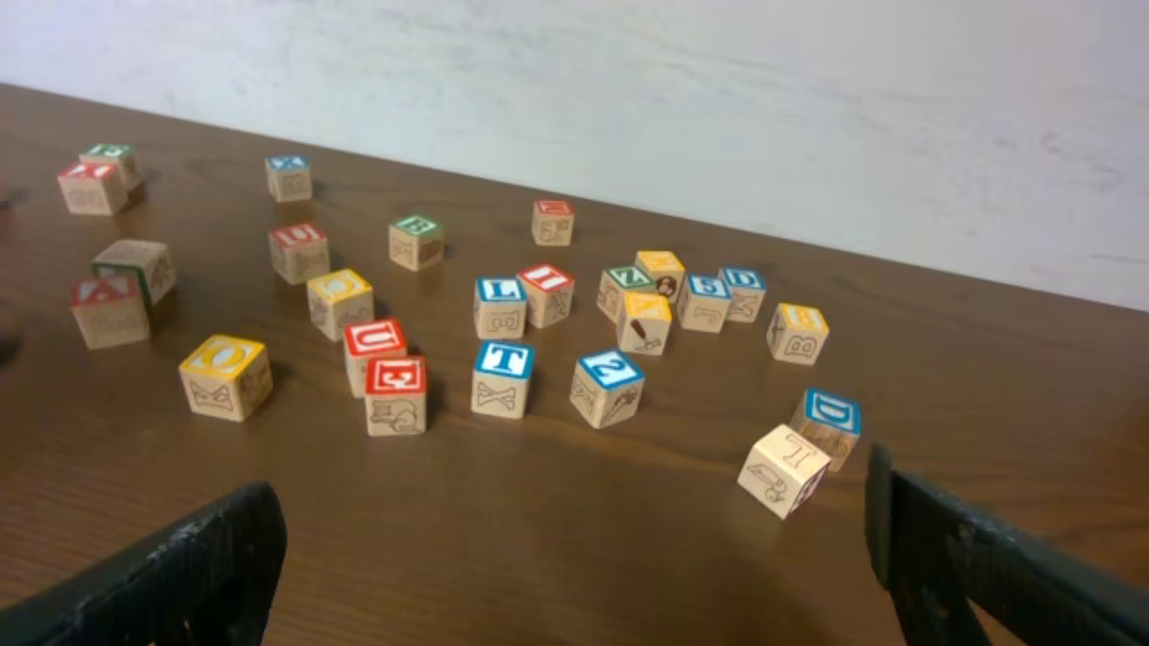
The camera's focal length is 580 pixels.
Would sliding the pale block at <607, 379> leftward in the image start closing the horizontal gap to the yellow block at <336, 286>?
Yes

Suppose a toss meant for the pale block at <607, 379> hit the yellow block at <336, 286> instead. Did it go wide to the left or right of the target, as seen by the camera?
Left

